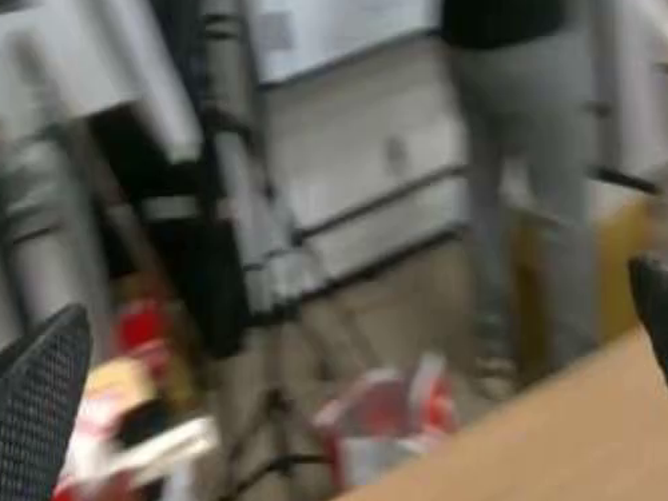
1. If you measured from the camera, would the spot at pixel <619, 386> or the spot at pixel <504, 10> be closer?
The spot at pixel <619, 386>, it seems.
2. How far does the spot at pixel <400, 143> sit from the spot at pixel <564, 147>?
My estimate is 4.9 ft.
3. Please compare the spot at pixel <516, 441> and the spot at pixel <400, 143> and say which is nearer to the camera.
The spot at pixel <516, 441> is closer.
